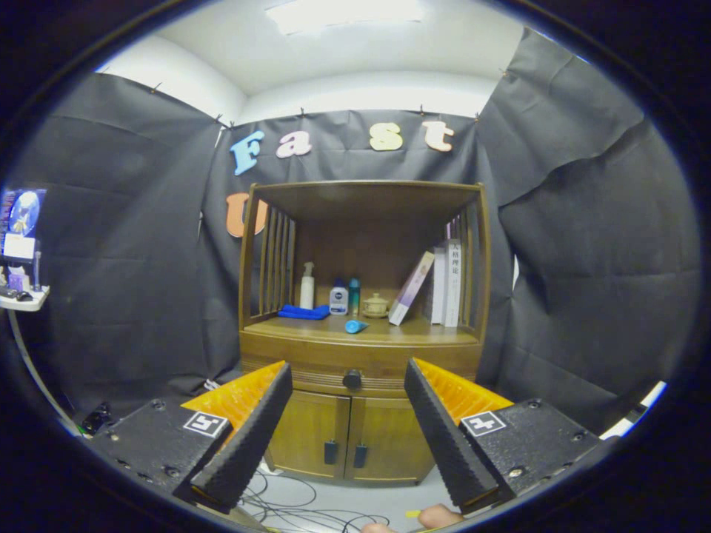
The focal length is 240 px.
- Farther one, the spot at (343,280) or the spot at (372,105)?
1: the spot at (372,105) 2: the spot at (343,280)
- 1
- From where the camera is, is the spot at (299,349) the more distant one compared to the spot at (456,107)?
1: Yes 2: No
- 2
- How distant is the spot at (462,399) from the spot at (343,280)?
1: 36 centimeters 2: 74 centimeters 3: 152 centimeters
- 2
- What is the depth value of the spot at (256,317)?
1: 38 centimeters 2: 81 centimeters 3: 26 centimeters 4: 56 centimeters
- 4
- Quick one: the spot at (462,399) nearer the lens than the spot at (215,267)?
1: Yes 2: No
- 1
